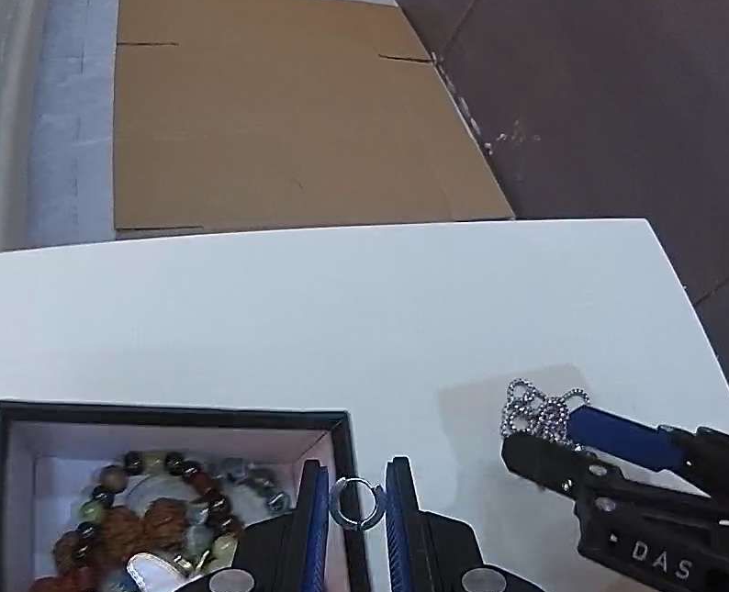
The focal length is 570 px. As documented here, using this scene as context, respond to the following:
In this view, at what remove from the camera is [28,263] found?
0.692 feet

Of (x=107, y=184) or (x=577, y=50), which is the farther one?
(x=577, y=50)

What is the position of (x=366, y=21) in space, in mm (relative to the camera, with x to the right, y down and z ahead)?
(8, -649, 1225)

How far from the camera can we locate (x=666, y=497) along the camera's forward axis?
16.0cm

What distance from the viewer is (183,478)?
0.572 ft

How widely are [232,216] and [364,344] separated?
24.25 inches

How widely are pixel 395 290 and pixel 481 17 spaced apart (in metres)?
0.999

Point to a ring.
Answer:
(358, 504)

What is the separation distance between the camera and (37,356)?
7.66 inches

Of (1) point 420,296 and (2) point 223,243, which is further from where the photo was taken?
(1) point 420,296

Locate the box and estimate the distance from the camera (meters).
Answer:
(186, 421), 0.155 meters

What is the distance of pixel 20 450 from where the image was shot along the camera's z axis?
0.143m

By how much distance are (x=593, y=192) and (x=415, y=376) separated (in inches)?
28.96

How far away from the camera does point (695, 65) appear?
2.152 feet

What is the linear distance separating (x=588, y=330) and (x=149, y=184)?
693mm

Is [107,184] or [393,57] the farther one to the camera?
[393,57]

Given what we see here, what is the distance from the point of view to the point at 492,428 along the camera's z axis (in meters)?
0.255

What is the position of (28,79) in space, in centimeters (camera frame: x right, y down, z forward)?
(-42.3, -28.4, 59.0)

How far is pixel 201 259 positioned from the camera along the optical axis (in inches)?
9.62
